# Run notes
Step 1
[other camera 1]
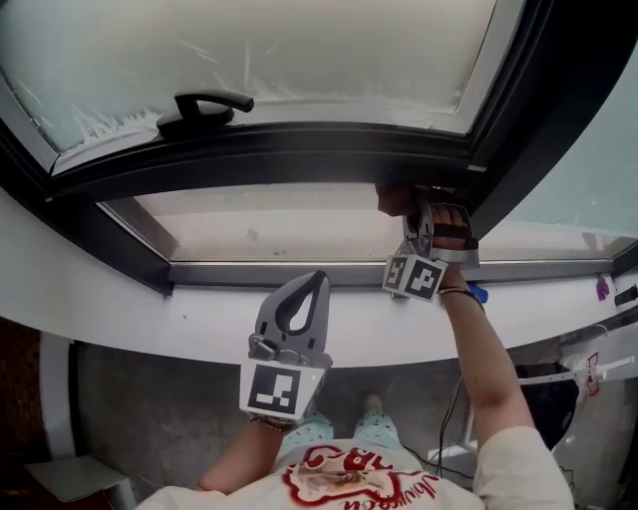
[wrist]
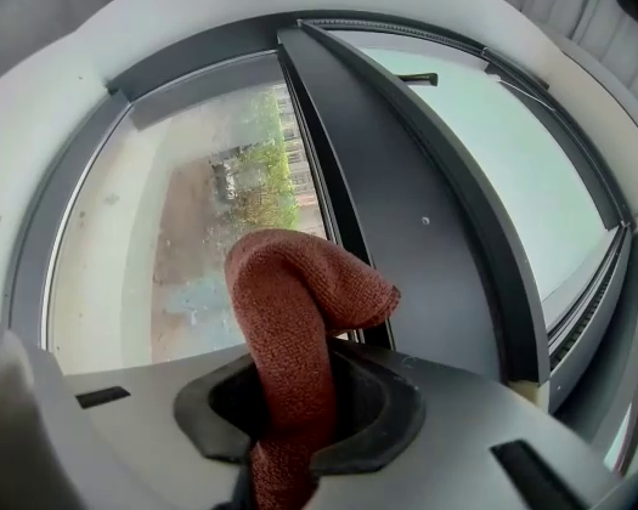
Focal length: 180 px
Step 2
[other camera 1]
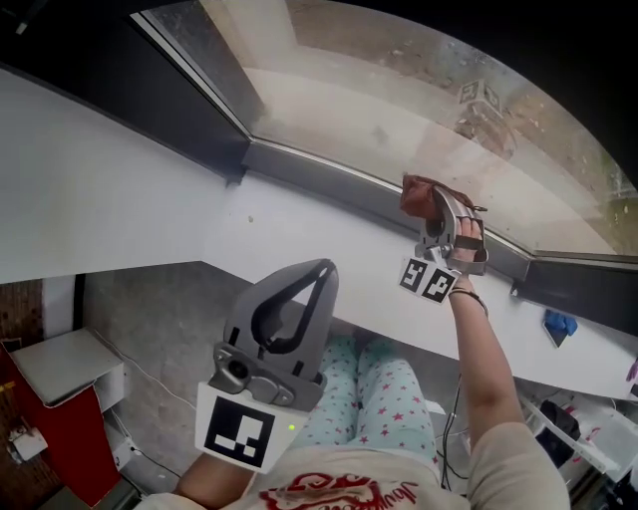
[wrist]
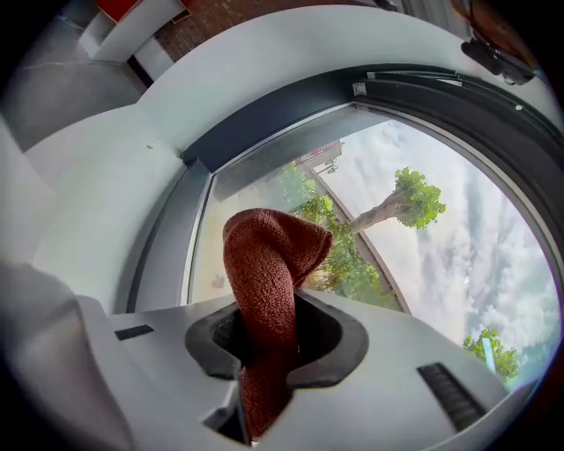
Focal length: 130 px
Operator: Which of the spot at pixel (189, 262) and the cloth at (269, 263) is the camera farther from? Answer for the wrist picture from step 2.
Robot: The spot at pixel (189, 262)
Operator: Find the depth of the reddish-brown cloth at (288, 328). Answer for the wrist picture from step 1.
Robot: 74 millimeters
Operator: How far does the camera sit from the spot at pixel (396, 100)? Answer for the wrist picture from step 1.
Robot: 132 millimeters
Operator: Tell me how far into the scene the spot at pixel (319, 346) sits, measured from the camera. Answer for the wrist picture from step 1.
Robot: 76 millimeters
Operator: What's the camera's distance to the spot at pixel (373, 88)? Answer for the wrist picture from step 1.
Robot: 151 millimeters
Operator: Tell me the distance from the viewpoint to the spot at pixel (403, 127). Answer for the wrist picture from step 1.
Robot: 130 millimeters
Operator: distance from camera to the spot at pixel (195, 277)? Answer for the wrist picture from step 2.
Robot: 209 millimeters
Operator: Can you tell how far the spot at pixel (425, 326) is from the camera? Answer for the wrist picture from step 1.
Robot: 87 millimeters
